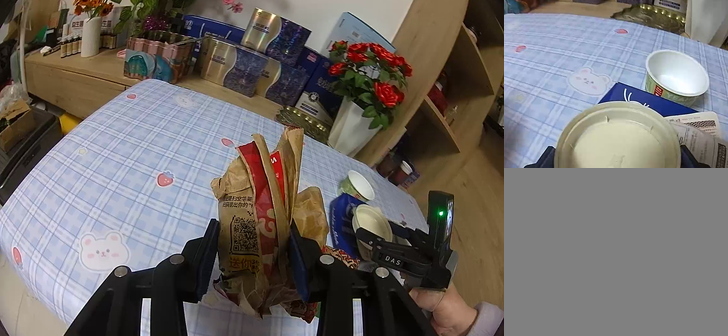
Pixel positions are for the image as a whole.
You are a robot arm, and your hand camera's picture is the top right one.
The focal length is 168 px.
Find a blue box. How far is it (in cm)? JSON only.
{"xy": [630, 96], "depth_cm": 18.1}
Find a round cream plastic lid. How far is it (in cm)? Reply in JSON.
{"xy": [617, 163], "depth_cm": 11.0}
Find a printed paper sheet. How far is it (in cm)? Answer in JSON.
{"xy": [725, 158], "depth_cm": 11.2}
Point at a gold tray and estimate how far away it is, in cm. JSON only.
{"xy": [652, 14], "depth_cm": 49.9}
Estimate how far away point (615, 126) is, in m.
0.13
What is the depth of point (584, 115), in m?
0.12
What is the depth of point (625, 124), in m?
0.13
